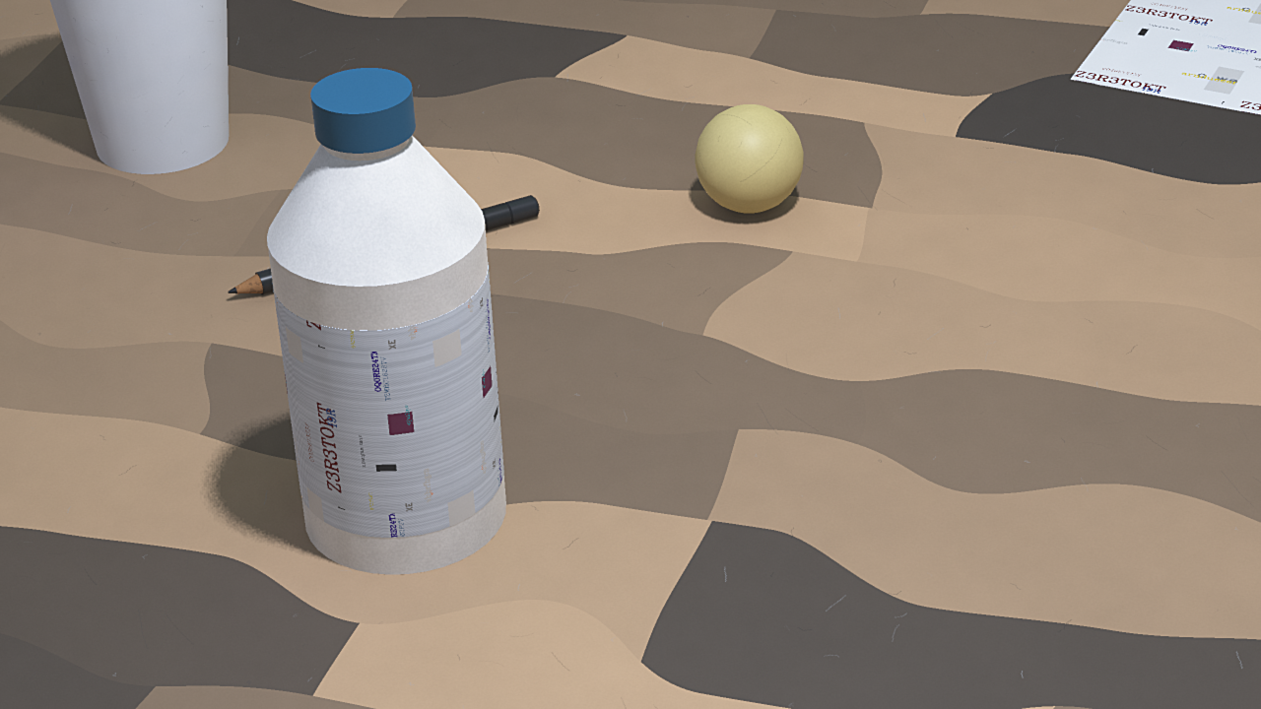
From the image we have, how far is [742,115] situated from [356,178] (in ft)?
0.85

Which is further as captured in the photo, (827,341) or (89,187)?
(89,187)

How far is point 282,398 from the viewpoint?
2.785ft

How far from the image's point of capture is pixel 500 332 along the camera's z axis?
0.88 meters

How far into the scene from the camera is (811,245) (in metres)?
0.93

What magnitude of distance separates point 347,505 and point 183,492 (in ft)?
0.27

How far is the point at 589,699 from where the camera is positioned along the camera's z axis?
71.0cm

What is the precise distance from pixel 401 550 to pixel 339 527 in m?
0.02

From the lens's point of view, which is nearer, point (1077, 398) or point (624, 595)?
point (624, 595)

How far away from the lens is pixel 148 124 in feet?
3.20

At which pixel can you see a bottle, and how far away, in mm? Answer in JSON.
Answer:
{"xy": [387, 339], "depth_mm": 713}

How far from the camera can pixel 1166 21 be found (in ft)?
3.54

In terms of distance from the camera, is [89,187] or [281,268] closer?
[281,268]

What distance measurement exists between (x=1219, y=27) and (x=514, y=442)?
43.4cm

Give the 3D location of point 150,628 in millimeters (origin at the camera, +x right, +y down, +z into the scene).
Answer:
(-150, 86, 744)

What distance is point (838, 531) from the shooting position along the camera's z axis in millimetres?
774

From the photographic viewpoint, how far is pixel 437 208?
0.71 m

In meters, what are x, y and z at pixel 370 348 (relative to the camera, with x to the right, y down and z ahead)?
(-0.078, -0.002, 0.715)
